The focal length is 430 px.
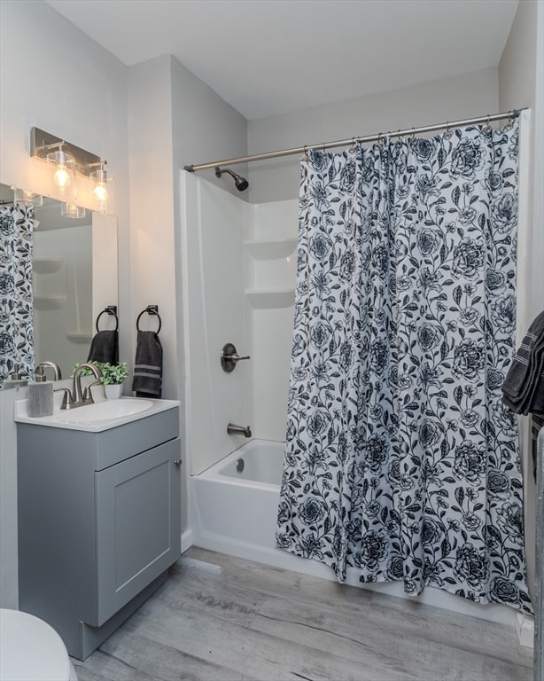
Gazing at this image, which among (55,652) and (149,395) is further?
(149,395)

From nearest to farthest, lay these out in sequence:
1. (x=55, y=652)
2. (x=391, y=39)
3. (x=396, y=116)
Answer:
(x=55, y=652) < (x=391, y=39) < (x=396, y=116)

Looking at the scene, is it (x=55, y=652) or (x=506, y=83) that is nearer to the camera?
(x=55, y=652)

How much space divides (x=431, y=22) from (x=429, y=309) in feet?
4.54

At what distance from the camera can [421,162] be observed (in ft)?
6.38

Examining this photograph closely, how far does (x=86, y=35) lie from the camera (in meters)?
2.10

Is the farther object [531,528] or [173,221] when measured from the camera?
[173,221]

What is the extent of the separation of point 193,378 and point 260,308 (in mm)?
842

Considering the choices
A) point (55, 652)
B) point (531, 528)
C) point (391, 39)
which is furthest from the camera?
point (391, 39)

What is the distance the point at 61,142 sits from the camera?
75.7 inches

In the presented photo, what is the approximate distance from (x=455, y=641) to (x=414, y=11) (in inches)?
108

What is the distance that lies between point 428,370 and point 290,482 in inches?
34.8

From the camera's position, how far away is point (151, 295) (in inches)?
93.4

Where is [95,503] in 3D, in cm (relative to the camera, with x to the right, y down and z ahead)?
(-68, 62, 166)

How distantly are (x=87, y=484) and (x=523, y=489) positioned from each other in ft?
5.82

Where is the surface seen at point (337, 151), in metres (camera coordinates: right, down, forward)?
(0.43, -1.24, 2.84)

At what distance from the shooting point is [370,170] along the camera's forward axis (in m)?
2.02

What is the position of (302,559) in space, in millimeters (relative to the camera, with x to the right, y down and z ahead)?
(157, 1119, 2219)

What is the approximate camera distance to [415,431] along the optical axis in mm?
1948

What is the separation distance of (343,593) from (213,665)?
0.71 metres

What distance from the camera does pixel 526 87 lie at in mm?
1801

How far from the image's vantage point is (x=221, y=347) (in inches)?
107

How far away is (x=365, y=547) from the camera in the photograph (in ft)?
6.66
